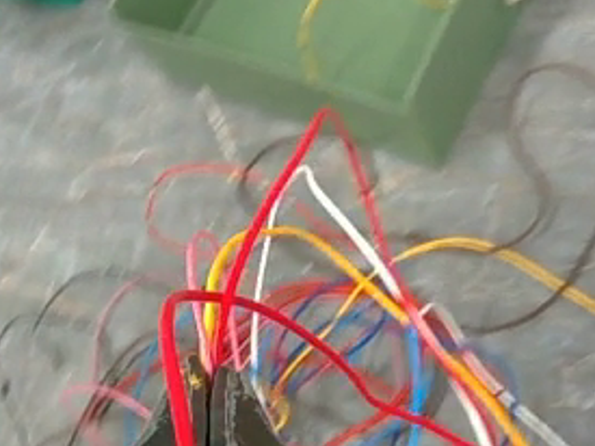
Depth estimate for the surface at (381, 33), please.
47.4 cm
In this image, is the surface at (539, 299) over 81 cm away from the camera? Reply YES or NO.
NO
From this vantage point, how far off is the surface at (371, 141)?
44.0 cm
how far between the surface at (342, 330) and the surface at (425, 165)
9.3 cm
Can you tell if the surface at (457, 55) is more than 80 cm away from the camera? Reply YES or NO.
NO
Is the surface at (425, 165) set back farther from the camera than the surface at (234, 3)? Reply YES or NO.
NO
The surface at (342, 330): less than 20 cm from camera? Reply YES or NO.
NO
